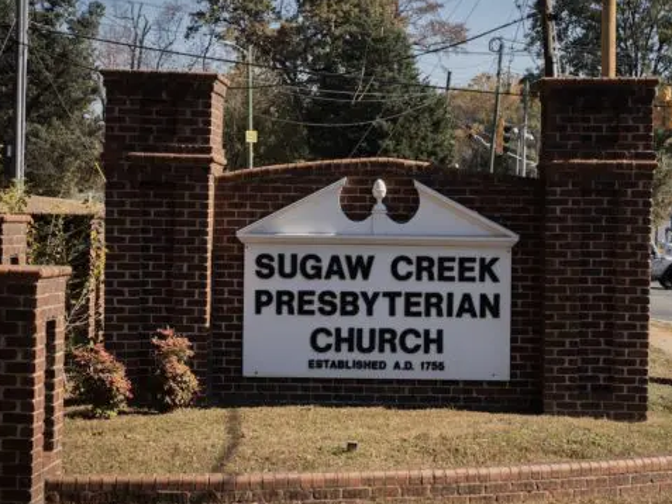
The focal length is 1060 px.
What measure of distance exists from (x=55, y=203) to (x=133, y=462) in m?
19.7

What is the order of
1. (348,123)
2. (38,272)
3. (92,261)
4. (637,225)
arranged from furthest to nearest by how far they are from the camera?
(348,123) → (92,261) → (637,225) → (38,272)

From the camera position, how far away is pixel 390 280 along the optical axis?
383 inches

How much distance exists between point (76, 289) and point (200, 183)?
113 inches

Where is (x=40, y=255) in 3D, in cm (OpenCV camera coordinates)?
(-294, 3, 1067)

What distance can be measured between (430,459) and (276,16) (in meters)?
49.0

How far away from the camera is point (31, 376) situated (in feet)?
21.3

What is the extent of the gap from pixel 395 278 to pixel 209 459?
3.08m

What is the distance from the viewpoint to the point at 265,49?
5355 centimetres

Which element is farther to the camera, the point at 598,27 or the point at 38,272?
the point at 598,27

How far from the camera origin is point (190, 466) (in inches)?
279

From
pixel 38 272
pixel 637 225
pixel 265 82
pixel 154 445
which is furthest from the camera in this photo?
pixel 265 82

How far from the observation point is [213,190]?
31.7 ft

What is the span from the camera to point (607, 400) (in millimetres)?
9365

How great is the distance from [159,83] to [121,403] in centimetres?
284

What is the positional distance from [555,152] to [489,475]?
3.60 meters

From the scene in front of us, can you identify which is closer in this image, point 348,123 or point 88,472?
point 88,472

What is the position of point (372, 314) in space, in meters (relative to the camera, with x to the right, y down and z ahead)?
(0.34, 0.58, 9.76)

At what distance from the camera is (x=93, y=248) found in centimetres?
1086

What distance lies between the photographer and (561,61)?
160 feet

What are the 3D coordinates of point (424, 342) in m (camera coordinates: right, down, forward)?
(0.81, 0.83, 9.73)

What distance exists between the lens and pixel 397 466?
23.5 ft

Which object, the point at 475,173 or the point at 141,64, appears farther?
the point at 141,64
